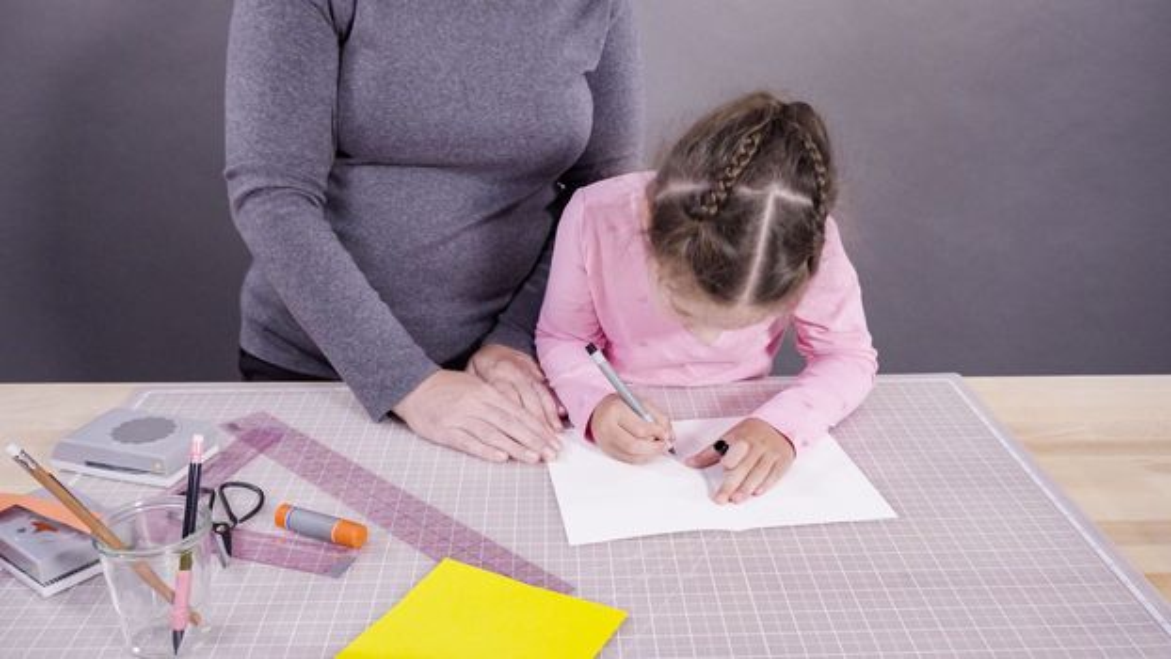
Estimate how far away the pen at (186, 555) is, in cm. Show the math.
Opposite edges: (195, 434), (179, 649)
Actual span across the line of sight ≈ 16.0 cm
Span in the image = √((195 - 179)² + (649 - 434)²) = 216 px
Focal length ≈ 970 px
Distance from the camera = focal length · actual span / span in the image = 970 · 16.0 / 216 = 71.9 cm
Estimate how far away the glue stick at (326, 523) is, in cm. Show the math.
Opposite edges: (273, 514), (368, 539)
Actual span across the line of sight ≈ 8.7 cm
Span in the image = √((368 - 273)² + (539 - 514)²) = 98 px
Distance from the camera = focal length · actual span / span in the image = 970 · 8.7 / 98 = 86.1 cm
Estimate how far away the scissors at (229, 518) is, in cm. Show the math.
Opposite edges: (203, 487), (226, 565)
Actual span across the line of sight ≈ 7.6 cm
Span in the image = √((226 - 203)² + (565 - 487)²) = 81 px
Distance from the camera = focal length · actual span / span in the image = 970 · 7.6 / 81 = 91.0 cm
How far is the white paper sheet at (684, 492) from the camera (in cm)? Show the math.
Opposite edges: (553, 494), (858, 468)
Actual span across the line of sight ≈ 30.0 cm
Span in the image = √((858 - 553)² + (494 - 468)²) = 306 px
Distance from the camera = focal length · actual span / span in the image = 970 · 30.0 / 306 = 95.1 cm
